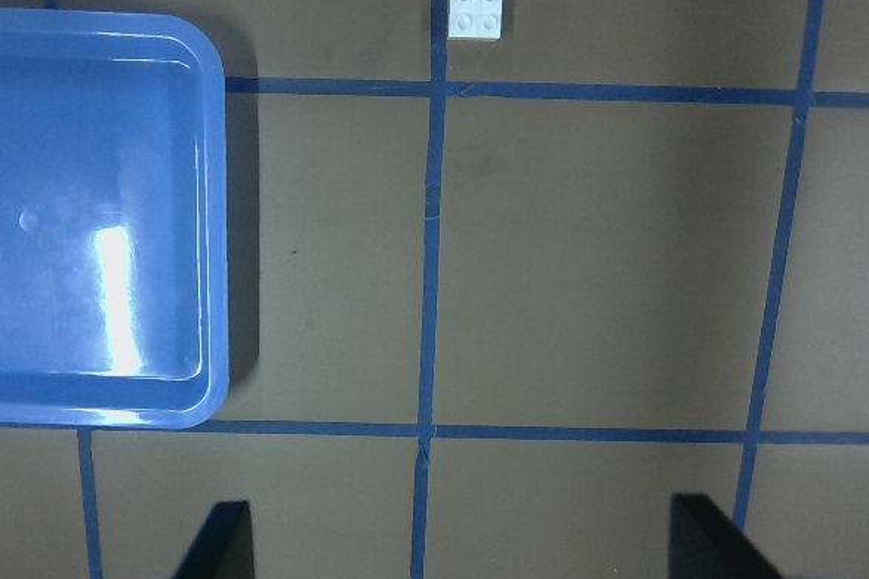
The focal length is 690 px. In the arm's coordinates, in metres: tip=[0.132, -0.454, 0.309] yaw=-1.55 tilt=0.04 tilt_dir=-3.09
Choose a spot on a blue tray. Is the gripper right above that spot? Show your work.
Blue tray: pixel (79, 271)
Where the gripper would land: (423, 278)
Error right in the picture ≈ -0.234 m
Error up in the picture ≈ 0.011 m
Picture right, in the arm's axes = (cos(yaw), sin(yaw)) = (cos(-1.55), sin(-1.55)) = (0.021, -1.000)
Picture up, in the arm's axes = (-sin(yaw), cos(yaw)) = (1.000, 0.021)
Move = error right * picture right + error up * picture up = -0.234 * (0.021, -1.000) + 0.011 * (1.000, 0.021) = (0.006, 0.234) m
New position = tip + move = (0.132, -0.454) + (0.006, 0.234) = (0.138, -0.220) m
Length of the move = sqrt(0.006^2 + 0.234^2) = 0.234 m
Lined up (within 0.02 m)? 0.234 >= 0.02, so no
